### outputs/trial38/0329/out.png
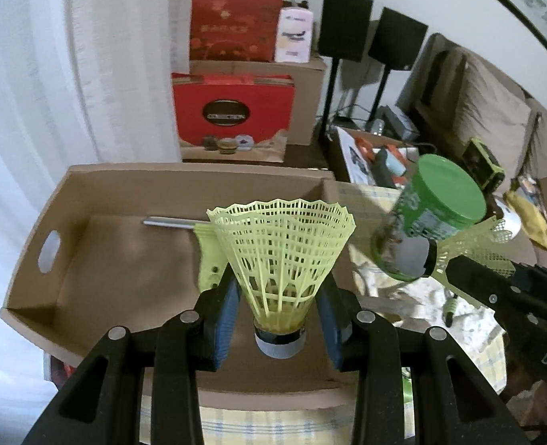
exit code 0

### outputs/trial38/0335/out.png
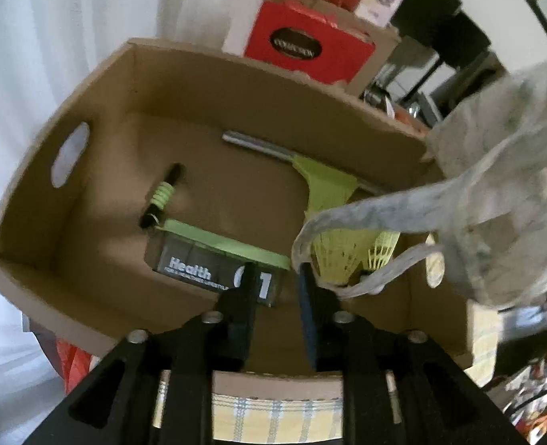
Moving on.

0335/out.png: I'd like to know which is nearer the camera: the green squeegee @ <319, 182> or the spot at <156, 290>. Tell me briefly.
The spot at <156, 290>, I think.
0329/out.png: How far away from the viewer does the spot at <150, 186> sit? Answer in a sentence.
It's 276mm away.
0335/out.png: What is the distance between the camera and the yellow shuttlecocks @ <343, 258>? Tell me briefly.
About 192mm.
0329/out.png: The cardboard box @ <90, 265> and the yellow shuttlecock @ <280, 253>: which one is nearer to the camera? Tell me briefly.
Closer: the yellow shuttlecock
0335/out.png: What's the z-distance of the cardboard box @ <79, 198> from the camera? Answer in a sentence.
I'd say 174mm.
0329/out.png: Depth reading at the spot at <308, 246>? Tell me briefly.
About 100mm.
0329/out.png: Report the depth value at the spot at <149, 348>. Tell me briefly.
Somewhere near 69mm.
